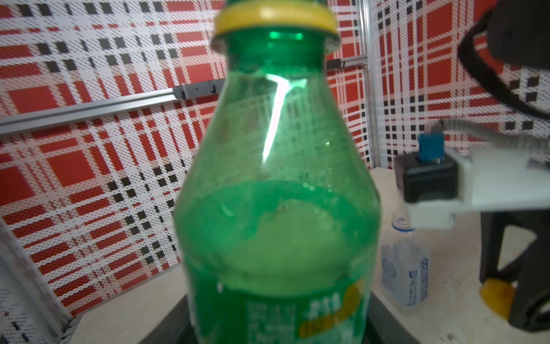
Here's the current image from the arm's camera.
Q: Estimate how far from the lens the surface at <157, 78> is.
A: 0.518 m.
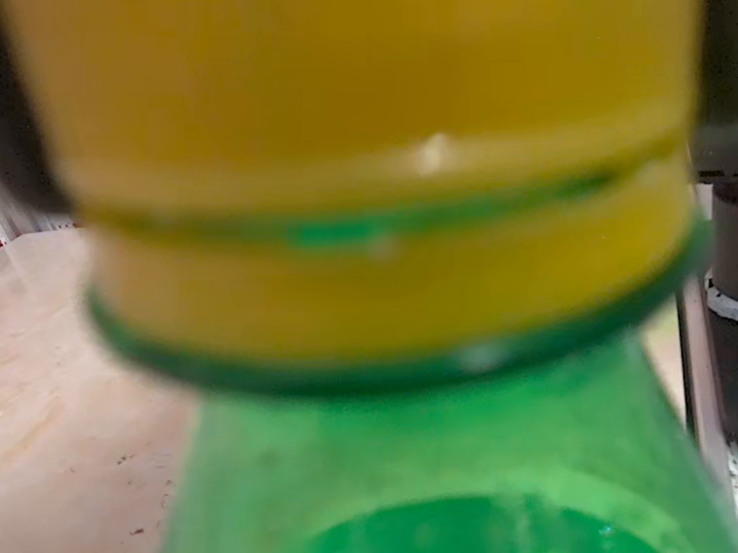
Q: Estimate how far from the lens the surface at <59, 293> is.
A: 0.639 m.
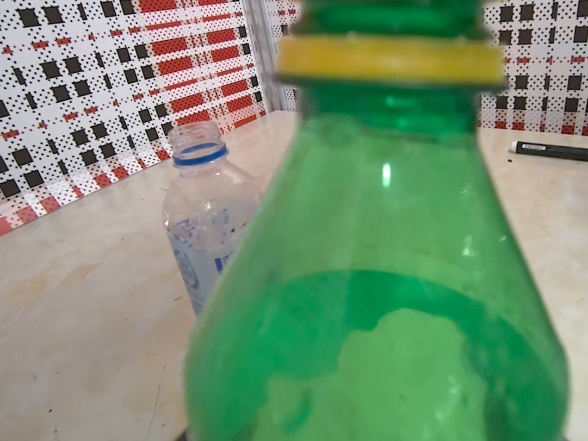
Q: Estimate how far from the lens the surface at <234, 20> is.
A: 0.806 m.
